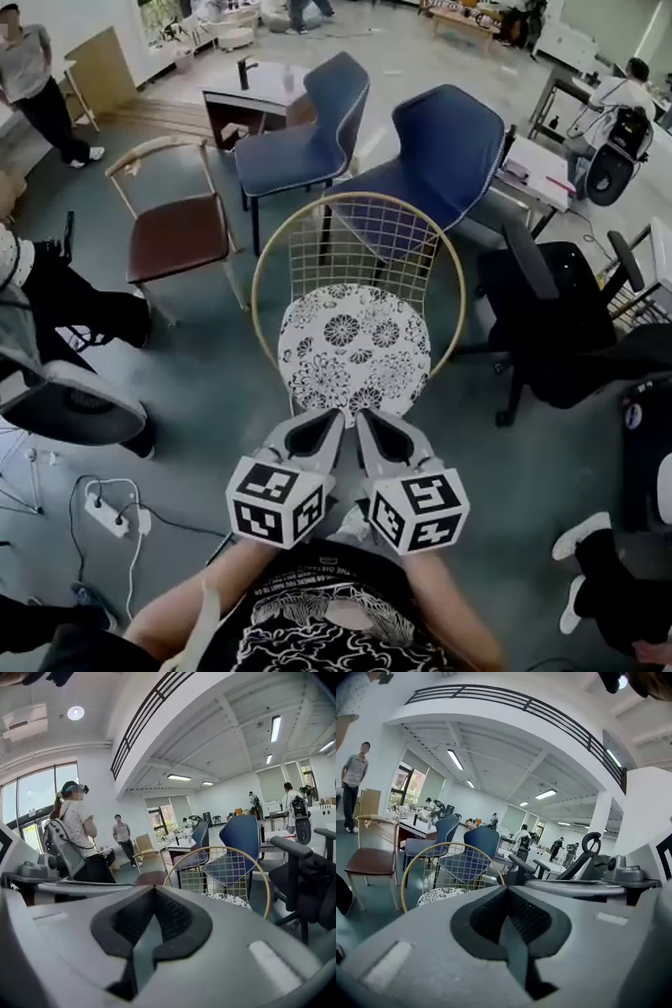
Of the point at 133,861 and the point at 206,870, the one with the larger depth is the point at 133,861.
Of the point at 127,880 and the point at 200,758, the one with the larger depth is the point at 200,758.
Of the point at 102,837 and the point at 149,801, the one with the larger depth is the point at 149,801.
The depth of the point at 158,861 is 2.65 m.
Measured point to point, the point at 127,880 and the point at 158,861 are 1.00 m apart.
